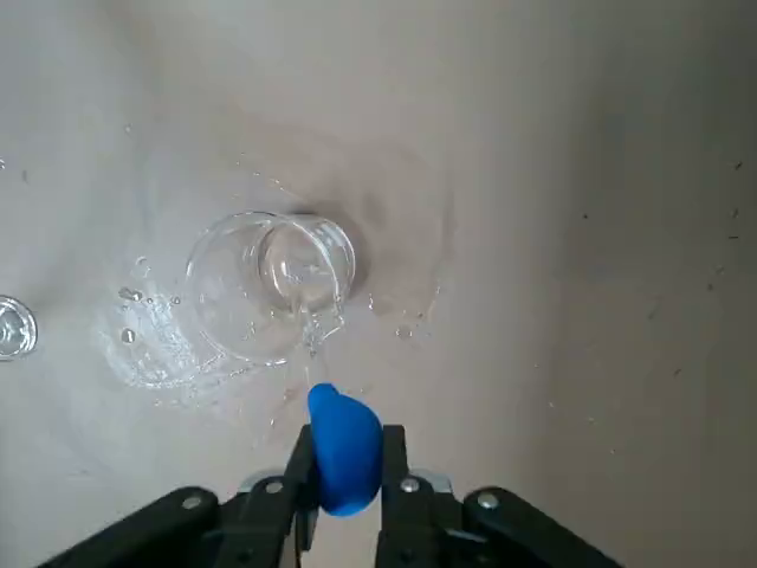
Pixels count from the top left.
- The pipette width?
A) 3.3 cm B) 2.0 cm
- B
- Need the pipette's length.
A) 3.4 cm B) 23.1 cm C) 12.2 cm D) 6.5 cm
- A
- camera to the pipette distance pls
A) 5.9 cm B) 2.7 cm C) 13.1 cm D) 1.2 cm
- C
